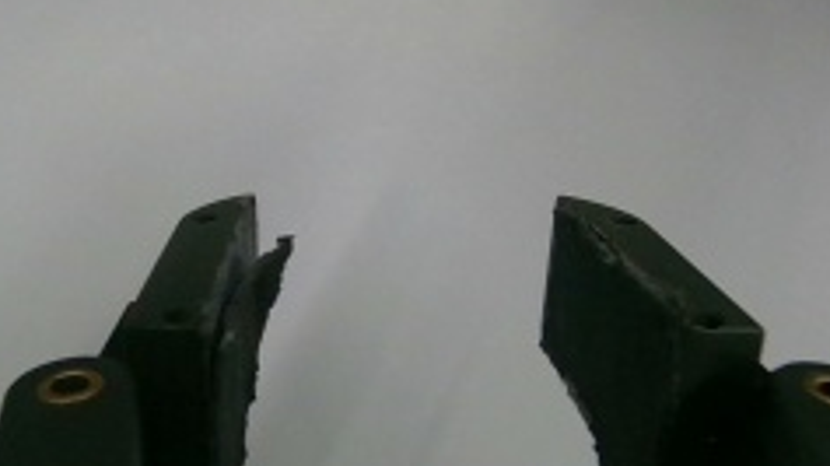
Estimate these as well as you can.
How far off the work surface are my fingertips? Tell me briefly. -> I'd estimate 8.2 cm.
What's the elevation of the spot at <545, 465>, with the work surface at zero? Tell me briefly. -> It's 0.0 cm up.
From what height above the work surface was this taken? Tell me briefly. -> It's 18.2 cm up.
